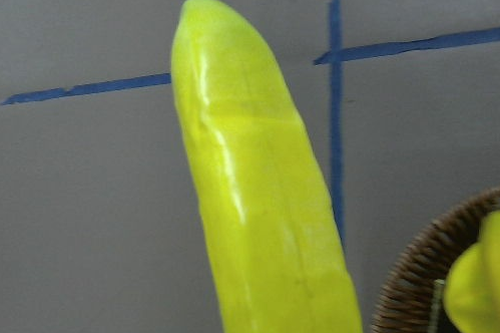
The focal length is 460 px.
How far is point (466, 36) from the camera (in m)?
0.332
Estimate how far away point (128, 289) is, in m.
0.408
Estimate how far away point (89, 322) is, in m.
0.419
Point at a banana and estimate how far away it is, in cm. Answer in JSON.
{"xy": [288, 303], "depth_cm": 12.2}
